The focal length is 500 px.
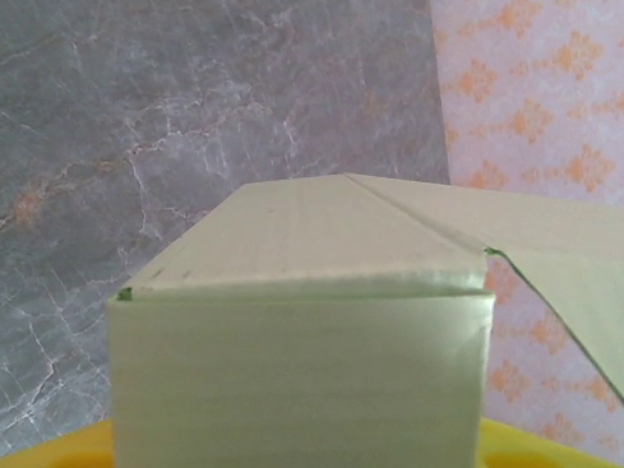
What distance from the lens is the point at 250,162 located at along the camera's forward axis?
347 mm

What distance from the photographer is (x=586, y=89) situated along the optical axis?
24.66 inches

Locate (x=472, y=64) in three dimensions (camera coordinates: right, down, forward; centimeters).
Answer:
(22.2, -23.5, 70.3)

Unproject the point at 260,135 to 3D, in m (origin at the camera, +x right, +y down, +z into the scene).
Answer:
(-0.037, -0.070, 0.359)

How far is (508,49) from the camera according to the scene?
675 millimetres

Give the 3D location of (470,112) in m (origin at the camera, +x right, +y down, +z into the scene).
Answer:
(0.221, -0.169, 0.709)

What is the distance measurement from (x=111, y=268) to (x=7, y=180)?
0.06 metres

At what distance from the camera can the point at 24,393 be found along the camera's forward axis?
21.2 centimetres

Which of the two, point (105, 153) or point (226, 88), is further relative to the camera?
point (226, 88)

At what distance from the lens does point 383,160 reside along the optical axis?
518 millimetres

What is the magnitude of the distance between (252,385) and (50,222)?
0.21 meters

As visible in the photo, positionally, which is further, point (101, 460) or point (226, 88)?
point (226, 88)

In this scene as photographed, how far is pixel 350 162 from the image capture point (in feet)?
1.51

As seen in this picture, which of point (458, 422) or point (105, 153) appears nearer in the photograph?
point (458, 422)

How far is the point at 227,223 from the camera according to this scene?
87mm

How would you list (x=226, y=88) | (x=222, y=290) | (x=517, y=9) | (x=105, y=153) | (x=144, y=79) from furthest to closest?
(x=517, y=9)
(x=226, y=88)
(x=144, y=79)
(x=105, y=153)
(x=222, y=290)

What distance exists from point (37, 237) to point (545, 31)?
653mm

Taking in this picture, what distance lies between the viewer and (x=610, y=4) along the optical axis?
0.61 metres

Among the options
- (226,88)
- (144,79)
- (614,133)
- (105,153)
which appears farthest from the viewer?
(614,133)

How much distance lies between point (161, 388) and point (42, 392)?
0.662ft

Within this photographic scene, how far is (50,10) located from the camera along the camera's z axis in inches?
9.23

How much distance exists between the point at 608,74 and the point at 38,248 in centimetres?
64.9

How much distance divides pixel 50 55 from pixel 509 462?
25.1 centimetres
